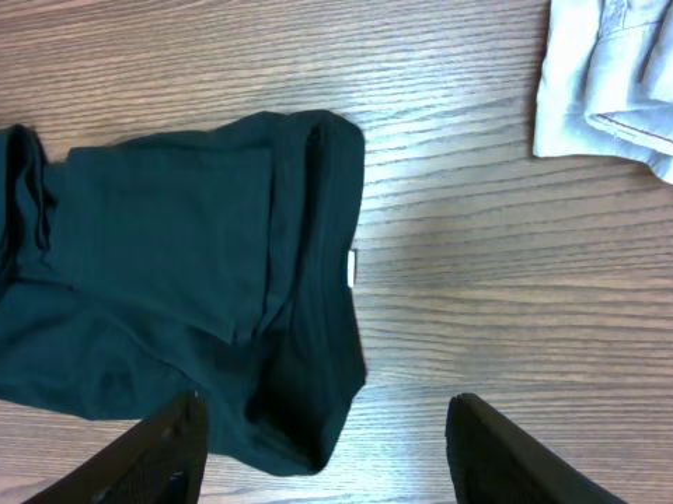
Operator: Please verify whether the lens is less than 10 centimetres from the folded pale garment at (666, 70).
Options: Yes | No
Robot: No
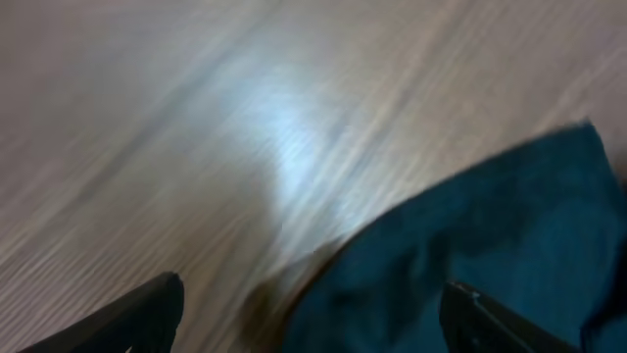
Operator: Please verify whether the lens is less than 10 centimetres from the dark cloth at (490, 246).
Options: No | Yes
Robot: No
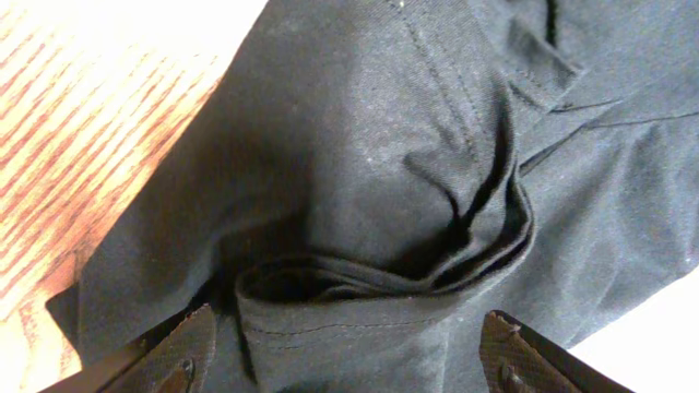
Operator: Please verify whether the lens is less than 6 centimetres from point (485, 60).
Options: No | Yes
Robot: No
